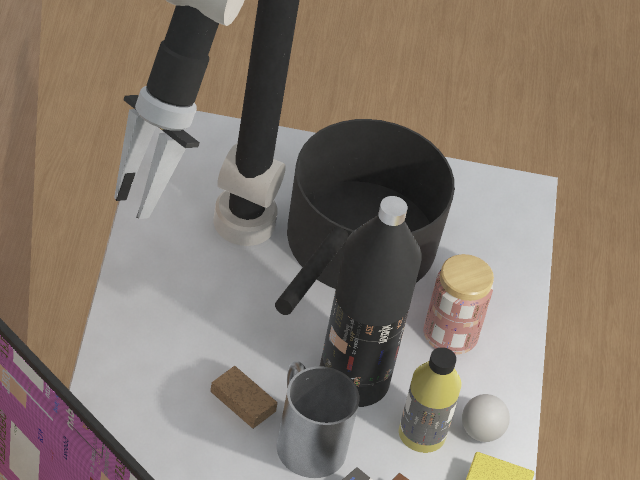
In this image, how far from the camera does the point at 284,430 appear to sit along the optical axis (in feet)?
8.000

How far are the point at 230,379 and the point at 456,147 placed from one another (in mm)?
1465

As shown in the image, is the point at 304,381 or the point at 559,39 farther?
the point at 559,39

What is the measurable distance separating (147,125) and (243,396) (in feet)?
1.498

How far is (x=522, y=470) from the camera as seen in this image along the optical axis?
8.089 ft

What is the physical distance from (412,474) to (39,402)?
25.27 inches

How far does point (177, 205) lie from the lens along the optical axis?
2.718 metres

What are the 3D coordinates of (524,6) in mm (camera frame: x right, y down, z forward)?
(402, -460, 4182)

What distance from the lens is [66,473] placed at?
200.4cm

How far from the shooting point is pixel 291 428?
2419 millimetres

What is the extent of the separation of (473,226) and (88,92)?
1295 mm

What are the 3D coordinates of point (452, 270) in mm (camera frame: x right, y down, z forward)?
(159, 37, 2545)

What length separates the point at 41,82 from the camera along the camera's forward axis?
3.871 metres

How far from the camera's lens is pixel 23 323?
3177mm

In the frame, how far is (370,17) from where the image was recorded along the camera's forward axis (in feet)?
13.459

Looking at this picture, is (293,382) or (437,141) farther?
(437,141)

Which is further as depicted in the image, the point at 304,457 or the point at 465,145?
the point at 465,145
